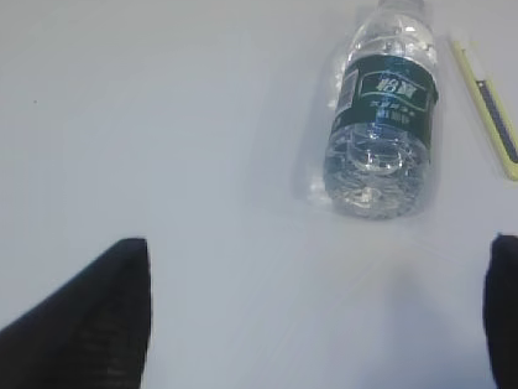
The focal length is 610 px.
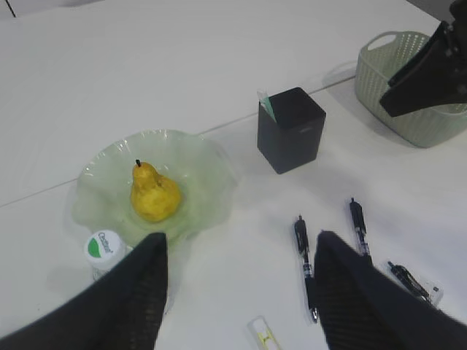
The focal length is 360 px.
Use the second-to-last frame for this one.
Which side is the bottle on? right
